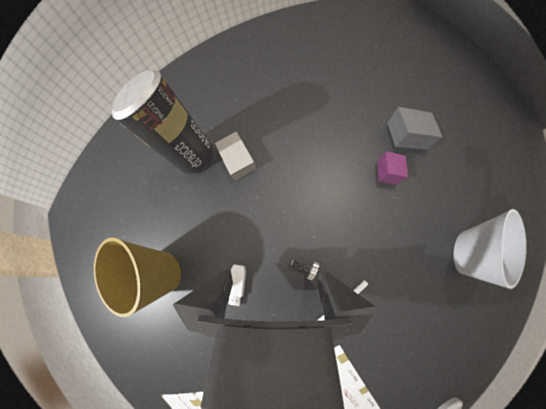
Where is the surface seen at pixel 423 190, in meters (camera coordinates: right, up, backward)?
(0.199, 0.019, -0.199)

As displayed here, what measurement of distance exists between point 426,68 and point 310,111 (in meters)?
0.338

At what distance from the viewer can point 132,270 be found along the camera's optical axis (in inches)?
6.95

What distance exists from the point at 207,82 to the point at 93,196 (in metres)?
0.296

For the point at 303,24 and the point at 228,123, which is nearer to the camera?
the point at 228,123

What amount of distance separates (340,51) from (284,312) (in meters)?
0.431

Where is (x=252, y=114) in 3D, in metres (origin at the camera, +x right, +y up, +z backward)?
(-0.027, 0.123, -0.243)

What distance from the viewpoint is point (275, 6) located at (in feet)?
1.123

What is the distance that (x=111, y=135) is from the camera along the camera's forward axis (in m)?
0.273

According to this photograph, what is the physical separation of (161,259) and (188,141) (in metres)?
0.126

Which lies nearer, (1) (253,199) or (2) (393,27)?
(1) (253,199)

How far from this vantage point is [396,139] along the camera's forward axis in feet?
0.687

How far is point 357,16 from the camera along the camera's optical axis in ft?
1.012

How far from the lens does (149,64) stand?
11.54 inches

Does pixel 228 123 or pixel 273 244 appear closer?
pixel 273 244

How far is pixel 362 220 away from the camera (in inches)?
7.86

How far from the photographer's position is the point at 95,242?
225 millimetres
